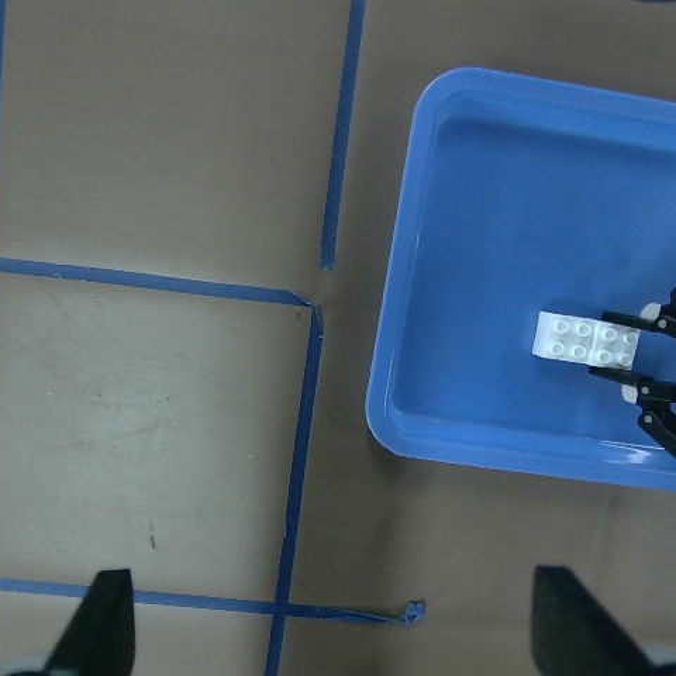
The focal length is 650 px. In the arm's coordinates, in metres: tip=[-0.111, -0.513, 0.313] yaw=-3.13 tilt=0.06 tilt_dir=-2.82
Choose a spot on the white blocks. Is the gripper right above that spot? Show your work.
White blocks: pixel (589, 341)
Where the gripper would land: (281, 376)
Offset right in the image ≈ 0.220 m
Offset up in the image ≈ 0.023 m
Image right, in the arm's axes = (cos(yaw), sin(yaw)) = (cos(-3.13), sin(-3.13)) = (-1.000, -0.012)
Image up, in the arm's axes = (-sin(yaw), cos(yaw)) = (0.012, -1.000)
Move = offset right × image right + offset up × image up = 0.220 × (-1.000, -0.012) + 0.023 × (0.012, -1.000) = (-0.220, -0.026) m
New position = tip + move = (-0.111, -0.513) + (-0.220, -0.026) = (-0.331, -0.539) m
Length of the move = √((-0.220)² + (-0.026)²) = 0.222 m
Lined up (within 0.02 m)? 0.222 ≥ 0.02, so no
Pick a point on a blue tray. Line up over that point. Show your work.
Blue tray: pixel (493, 211)
Where the gripper would land: (281, 376)
Offset right in the image ≈ 0.155 m
Offset up in the image ≈ 0.118 m
Image right, in the arm's axes = (cos(yaw), sin(yaw)) = (cos(-3.13), sin(-3.13)) = (-1.000, -0.012)
Image up, in the arm's axes = (-sin(yaw), cos(yaw)) = (0.012, -1.000)
Move = offset right × image right + offset up × image up = 0.155 × (-1.000, -0.012) + 0.118 × (0.012, -1.000) = (-0.154, -0.120) m
New position = tip + move = (-0.111, -0.513) + (-0.154, -0.120) = (-0.265, -0.633) m
Length of the move = √((-0.154)² + (-0.120)²) = 0.195 m
Lined up to begin with (within 0.02 m)? 0.195 ≥ 0.02, so no
